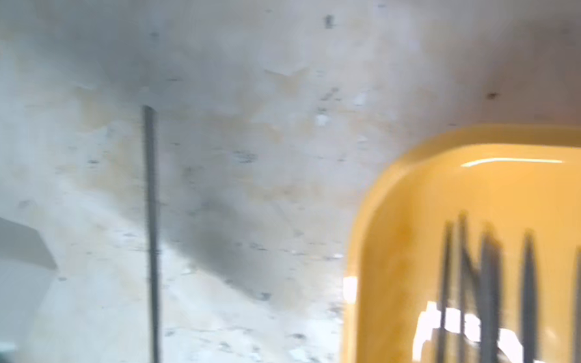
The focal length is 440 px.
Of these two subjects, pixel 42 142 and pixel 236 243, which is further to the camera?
pixel 42 142

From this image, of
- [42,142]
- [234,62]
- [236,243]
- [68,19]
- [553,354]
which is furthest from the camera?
[42,142]

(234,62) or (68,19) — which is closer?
(234,62)

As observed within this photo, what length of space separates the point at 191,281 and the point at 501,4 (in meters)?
0.225

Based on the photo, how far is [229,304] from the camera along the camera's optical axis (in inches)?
10.80

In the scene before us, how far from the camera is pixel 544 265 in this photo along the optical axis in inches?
7.51

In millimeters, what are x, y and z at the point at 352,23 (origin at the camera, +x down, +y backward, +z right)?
(-72, -211, 31)

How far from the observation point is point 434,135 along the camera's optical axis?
20.1 cm

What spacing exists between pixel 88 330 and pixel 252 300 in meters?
0.157

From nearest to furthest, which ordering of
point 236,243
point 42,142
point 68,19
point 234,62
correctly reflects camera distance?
point 234,62
point 236,243
point 68,19
point 42,142

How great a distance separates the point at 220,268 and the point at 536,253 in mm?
173

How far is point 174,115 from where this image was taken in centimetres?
26.9

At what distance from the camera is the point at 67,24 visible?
0.298m

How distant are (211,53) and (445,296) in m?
0.174

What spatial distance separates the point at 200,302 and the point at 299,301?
0.072 meters

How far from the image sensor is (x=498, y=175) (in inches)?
7.59

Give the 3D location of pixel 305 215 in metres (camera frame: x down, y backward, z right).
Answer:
(0.017, -0.241, 0.009)

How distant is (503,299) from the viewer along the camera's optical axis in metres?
0.201

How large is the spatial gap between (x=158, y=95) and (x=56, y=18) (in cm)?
10.1

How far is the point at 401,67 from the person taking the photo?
8.07 inches

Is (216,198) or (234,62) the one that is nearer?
(234,62)

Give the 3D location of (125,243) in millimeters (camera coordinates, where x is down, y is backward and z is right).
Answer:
(40, -307, -114)

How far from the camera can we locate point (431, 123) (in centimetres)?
20.3
